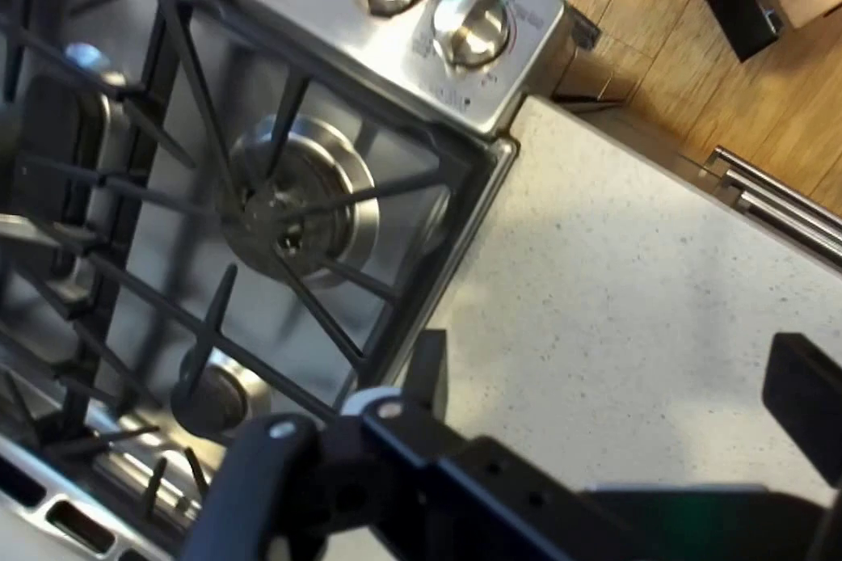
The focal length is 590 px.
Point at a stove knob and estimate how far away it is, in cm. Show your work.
Pixel: (477, 43)
Edges: (434, 33), (508, 33)
Size in pixels = 508 - 434 = 74 px
Actual size ~ 5.1 cm
Distance from the camera = focal length * actual size / size in pixels = 590 * 5.1 / 74 = 40.7 cm
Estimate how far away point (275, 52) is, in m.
0.433
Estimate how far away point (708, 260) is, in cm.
41.6
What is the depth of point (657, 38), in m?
1.182
